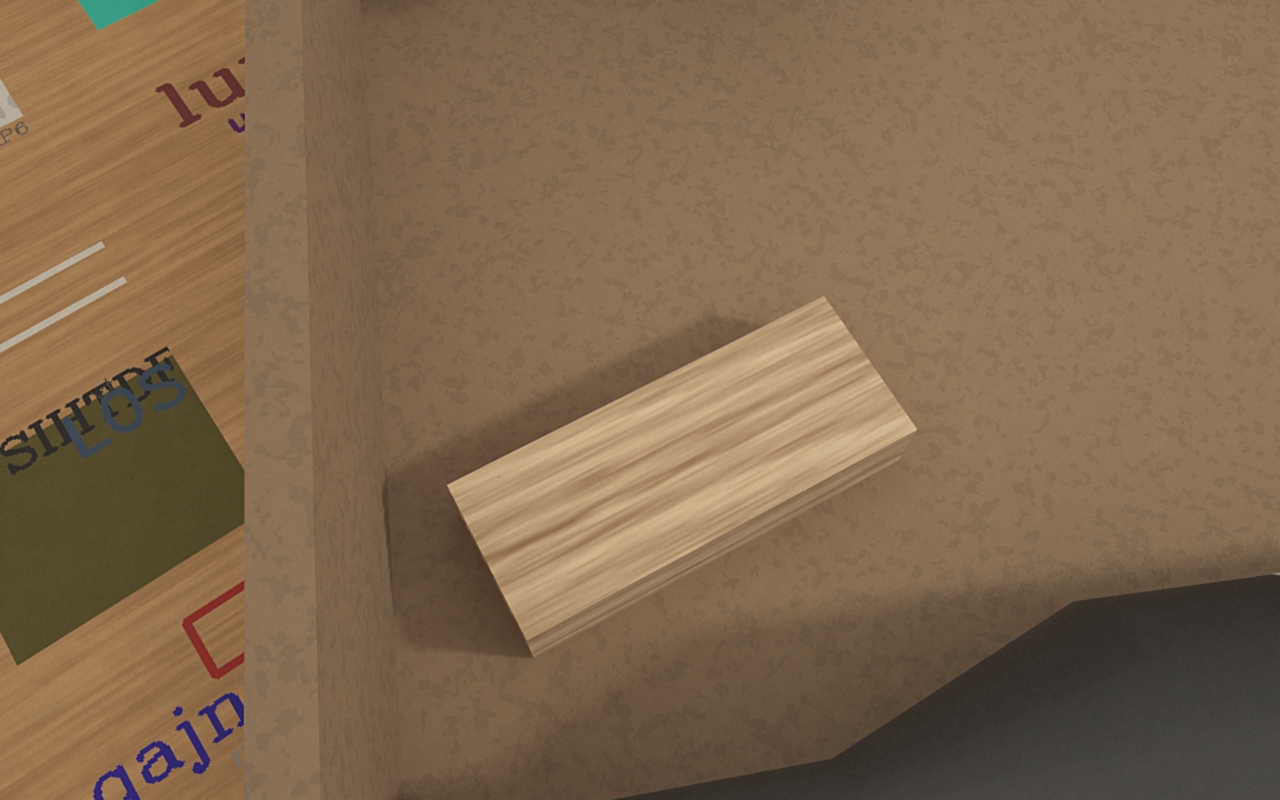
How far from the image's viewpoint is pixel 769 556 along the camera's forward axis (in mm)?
264

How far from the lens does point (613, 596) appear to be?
0.243m

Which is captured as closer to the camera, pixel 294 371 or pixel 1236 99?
pixel 294 371

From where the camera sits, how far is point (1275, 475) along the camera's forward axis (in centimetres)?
27.3

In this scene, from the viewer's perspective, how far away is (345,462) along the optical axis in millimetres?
224

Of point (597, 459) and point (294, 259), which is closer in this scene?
point (294, 259)

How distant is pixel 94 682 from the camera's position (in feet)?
0.834

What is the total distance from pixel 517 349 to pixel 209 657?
10.1cm

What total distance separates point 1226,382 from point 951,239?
0.248 ft

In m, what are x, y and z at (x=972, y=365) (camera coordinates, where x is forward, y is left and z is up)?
(0.284, -0.083, 0.009)

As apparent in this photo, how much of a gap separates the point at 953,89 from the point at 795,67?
0.044m

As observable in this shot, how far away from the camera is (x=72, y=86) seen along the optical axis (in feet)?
1.048

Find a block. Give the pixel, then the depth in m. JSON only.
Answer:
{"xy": [680, 473], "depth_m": 0.251}

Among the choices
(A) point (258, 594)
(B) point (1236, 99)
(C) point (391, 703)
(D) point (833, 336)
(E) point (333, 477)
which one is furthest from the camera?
(B) point (1236, 99)

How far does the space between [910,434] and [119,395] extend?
191 mm

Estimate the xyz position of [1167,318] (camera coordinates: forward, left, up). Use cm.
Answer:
(29.0, -13.4, 2.1)

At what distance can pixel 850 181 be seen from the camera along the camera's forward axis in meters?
0.306

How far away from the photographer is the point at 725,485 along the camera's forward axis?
250mm
